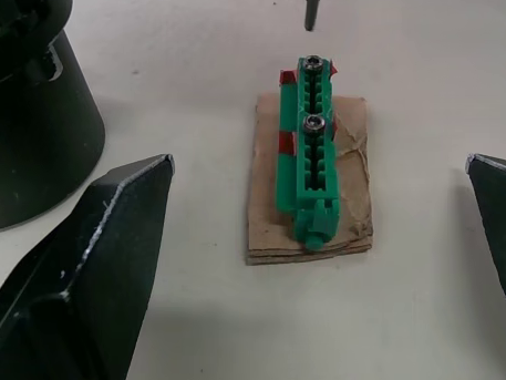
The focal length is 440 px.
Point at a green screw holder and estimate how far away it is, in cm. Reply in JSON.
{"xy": [306, 178], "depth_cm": 8.9}
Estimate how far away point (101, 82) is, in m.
0.132
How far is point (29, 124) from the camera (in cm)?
8.7
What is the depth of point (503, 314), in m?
0.087
